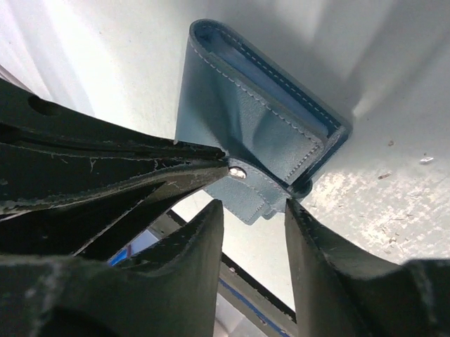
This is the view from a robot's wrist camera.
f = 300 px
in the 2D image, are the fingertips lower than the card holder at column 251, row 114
yes
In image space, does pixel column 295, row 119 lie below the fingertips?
no
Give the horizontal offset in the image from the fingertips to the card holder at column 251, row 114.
left: 1 millimetre
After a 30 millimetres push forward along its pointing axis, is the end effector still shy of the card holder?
no
